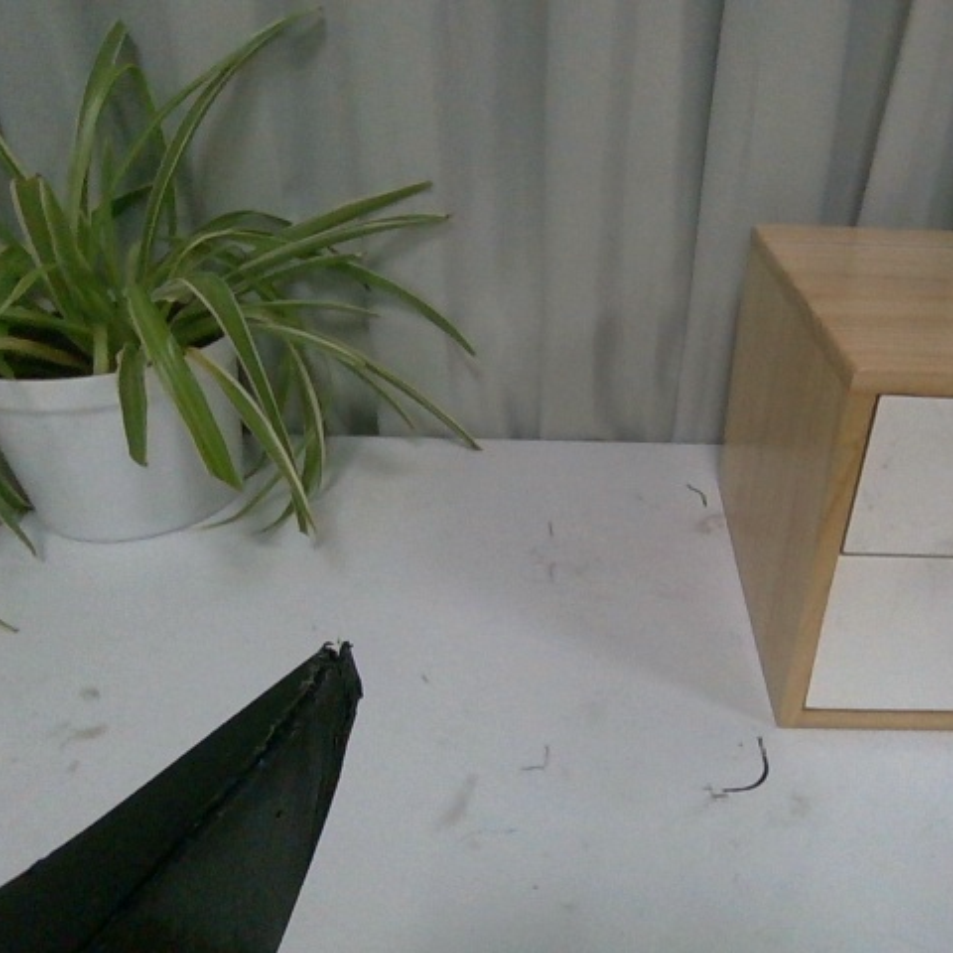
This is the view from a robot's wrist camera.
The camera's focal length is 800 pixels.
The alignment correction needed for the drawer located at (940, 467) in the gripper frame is 142 mm right and 93 mm down.
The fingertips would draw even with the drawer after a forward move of 222 mm.
